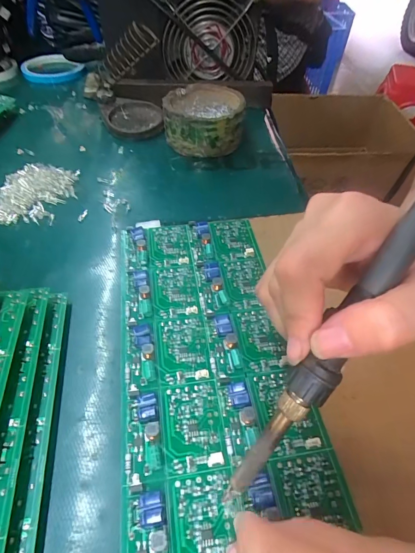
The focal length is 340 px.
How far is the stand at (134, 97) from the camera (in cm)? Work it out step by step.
Edge pixels: (159, 41), (99, 111)
Physical size ≈ 10.5 cm
Size in the image = √((159 - 99)² + (111 - 41)²) = 92 px
Distance from the camera = focal length · physical size / size in the image = 340 · 10.5 / 92 = 38.8 cm
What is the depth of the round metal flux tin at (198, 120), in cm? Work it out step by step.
Edge pixels: (163, 119), (244, 119)
Physical size ≈ 9.1 cm
Size in the image = 244 - 163 = 81 px
Distance from the camera = focal length · physical size / size in the image = 340 · 9.1 / 81 = 38.2 cm
